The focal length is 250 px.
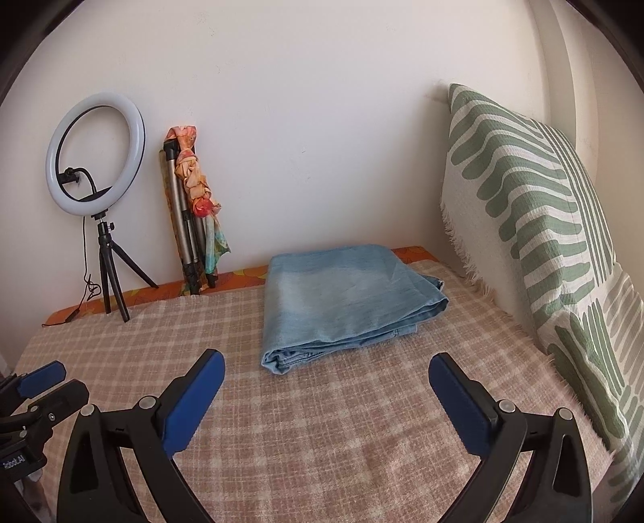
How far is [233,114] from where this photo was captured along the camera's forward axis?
1.181ft

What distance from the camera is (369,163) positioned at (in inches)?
18.53

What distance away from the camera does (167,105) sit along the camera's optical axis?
0.308 m

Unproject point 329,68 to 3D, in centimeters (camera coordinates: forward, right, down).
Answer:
(34.7, 1.0, -38.8)

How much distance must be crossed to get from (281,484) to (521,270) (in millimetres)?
467

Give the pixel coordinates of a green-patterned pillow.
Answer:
(556, 225)

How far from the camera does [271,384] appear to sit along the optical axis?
0.273 m

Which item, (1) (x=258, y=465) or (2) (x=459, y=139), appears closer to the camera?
(1) (x=258, y=465)

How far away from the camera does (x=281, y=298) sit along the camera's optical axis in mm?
356

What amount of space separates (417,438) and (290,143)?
0.494 meters

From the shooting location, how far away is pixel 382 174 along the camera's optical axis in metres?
0.488

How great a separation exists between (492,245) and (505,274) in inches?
2.37

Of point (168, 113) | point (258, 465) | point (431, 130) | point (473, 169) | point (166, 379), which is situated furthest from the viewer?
point (431, 130)

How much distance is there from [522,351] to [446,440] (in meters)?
0.198

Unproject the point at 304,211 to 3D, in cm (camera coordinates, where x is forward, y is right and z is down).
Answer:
(49.7, -4.0, -13.2)

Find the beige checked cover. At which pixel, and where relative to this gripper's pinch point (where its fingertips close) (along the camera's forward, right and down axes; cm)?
(322, 423), offset (10.0, -0.3, 11.8)

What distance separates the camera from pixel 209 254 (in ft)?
1.373

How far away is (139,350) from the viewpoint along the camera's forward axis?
1.016 feet

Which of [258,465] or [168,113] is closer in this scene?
[258,465]
